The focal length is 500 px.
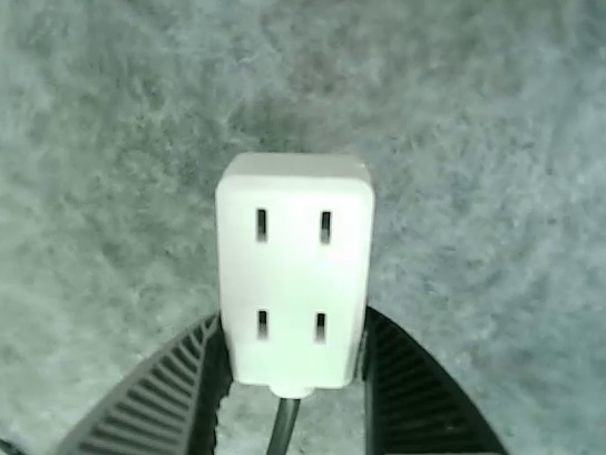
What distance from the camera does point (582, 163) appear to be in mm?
130

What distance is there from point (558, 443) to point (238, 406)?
0.337ft

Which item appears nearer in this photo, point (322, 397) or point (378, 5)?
point (378, 5)

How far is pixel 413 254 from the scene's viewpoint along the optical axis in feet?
0.473

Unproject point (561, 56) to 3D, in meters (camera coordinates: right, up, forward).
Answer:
(0.063, 0.042, 0.124)

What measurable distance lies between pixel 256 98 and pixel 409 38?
0.042 m

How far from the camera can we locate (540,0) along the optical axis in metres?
0.121

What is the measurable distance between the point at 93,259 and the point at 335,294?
3.59 inches

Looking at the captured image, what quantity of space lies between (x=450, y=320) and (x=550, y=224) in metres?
0.039

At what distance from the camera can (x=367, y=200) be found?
9.8 cm

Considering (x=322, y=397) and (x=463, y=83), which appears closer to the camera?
(x=463, y=83)

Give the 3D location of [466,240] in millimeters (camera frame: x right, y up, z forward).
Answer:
(46, -4, 141)

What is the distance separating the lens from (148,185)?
0.150 meters

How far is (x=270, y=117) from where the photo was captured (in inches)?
5.46

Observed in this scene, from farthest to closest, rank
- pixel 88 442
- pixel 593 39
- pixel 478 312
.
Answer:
pixel 478 312 > pixel 593 39 > pixel 88 442

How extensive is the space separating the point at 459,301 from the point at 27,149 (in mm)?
136

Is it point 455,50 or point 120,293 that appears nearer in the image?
point 455,50

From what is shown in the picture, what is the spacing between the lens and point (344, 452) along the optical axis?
0.169 meters

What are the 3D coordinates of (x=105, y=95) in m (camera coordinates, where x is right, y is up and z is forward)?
(-0.056, 0.037, 0.144)

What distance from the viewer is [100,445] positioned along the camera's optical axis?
81 millimetres

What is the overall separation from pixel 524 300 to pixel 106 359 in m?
0.136

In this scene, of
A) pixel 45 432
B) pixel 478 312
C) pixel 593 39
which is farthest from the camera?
pixel 45 432

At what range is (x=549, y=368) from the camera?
0.148 meters
